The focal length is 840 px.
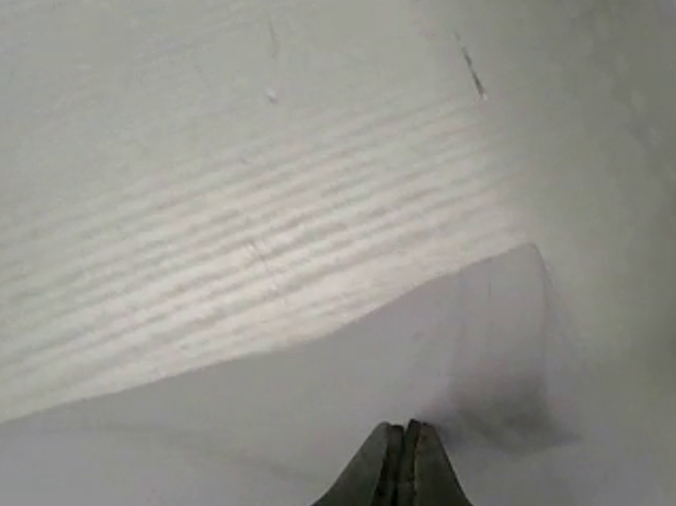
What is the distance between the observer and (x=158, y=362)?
0.703ft

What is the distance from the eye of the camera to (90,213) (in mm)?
219

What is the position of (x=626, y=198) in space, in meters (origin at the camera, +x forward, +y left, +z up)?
(0.213, -0.075, 0.014)

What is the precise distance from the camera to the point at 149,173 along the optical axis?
0.220 m

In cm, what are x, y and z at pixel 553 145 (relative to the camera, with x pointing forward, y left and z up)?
(21.5, -5.6, 2.8)

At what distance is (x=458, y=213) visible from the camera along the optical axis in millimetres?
215

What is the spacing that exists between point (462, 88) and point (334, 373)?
0.080m

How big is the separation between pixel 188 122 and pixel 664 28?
126 millimetres

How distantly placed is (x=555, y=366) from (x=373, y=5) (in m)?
0.104

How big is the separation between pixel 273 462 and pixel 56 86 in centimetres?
10.9

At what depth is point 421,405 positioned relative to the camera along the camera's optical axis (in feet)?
0.688

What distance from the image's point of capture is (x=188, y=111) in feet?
0.725

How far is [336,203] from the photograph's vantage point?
8.52 inches

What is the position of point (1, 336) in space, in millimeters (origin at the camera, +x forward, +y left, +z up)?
(217, 83, -21)

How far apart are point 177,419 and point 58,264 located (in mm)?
49

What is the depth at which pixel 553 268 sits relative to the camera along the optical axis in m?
0.212

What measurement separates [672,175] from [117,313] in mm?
147

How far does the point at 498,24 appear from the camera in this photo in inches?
8.65
